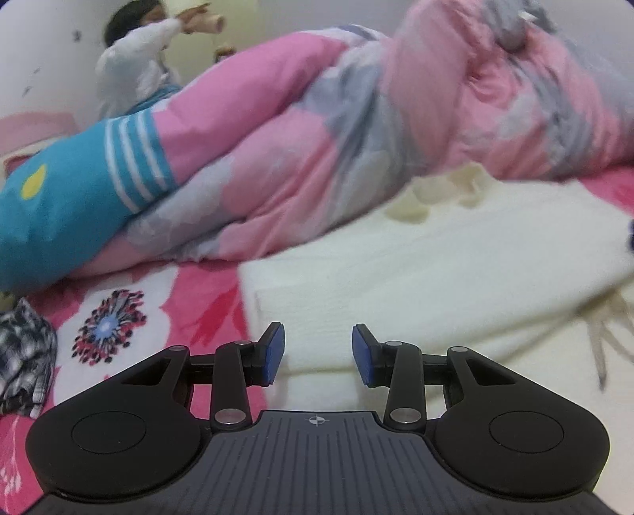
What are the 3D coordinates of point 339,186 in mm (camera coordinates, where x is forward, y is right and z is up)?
(317, 23, 81)

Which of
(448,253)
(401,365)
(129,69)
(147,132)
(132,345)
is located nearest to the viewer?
(401,365)

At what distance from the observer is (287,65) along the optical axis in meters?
0.372

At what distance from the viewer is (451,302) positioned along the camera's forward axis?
179mm

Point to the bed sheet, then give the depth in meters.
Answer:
[131,317], 0.293 meters

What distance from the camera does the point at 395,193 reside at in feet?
1.142

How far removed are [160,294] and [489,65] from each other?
656 millimetres

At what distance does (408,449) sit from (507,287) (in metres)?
0.167

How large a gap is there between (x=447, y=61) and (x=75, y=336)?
66.1 cm

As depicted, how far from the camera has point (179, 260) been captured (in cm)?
36.7

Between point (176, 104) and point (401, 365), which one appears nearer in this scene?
point (401, 365)

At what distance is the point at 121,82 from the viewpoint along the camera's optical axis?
0.550 m

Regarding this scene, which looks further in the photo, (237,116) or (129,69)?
(129,69)

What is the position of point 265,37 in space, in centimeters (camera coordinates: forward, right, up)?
(152.7, -34.6, 146.9)

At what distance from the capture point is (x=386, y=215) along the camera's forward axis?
326 mm

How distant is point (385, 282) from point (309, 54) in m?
0.392

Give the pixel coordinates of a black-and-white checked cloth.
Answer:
[24,353]

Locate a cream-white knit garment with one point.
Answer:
(435,273)

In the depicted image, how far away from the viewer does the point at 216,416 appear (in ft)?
0.203

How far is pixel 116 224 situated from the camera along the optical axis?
323mm
